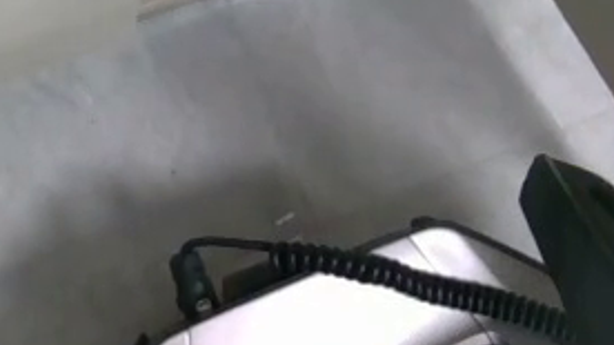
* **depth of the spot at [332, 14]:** 0.819 meters
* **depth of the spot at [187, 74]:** 0.757 meters
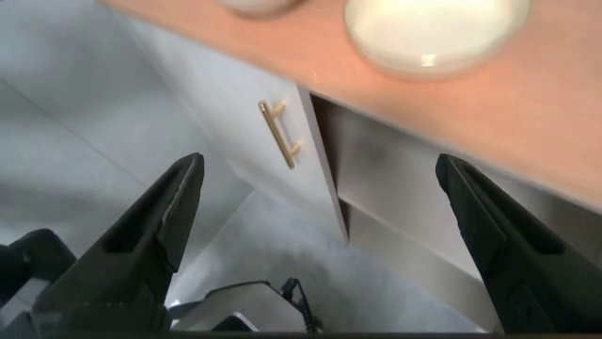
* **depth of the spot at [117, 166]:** 0.721 meters
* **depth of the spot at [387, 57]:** 0.248 meters
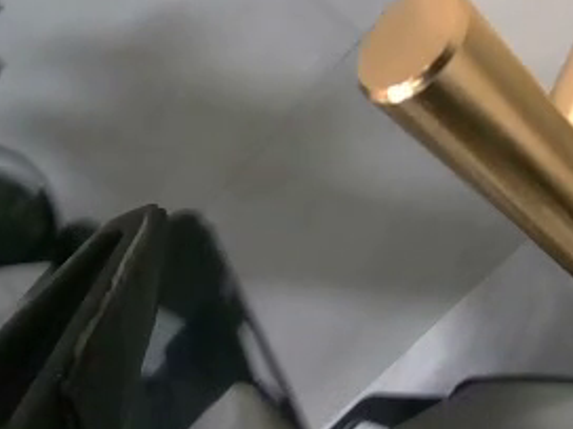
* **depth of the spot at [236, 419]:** 0.453 meters
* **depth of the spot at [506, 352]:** 0.860 meters
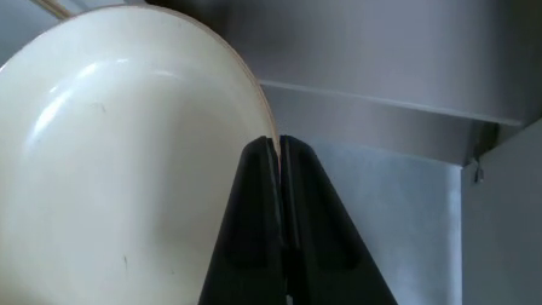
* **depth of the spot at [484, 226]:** 0.604 meters
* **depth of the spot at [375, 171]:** 0.908 meters
